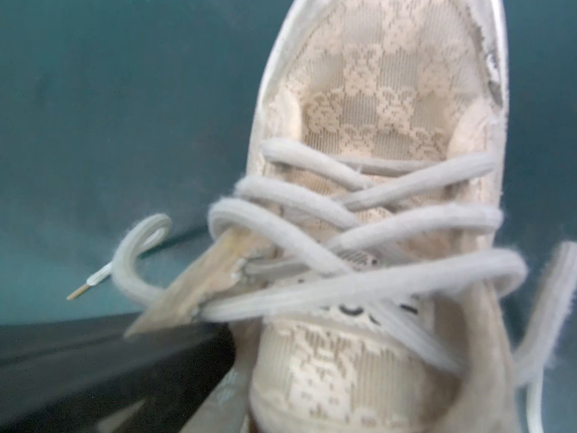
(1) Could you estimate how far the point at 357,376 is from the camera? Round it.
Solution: 0.06 metres
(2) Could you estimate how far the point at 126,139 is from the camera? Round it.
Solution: 0.17 metres
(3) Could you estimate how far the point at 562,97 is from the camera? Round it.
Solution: 0.10 metres
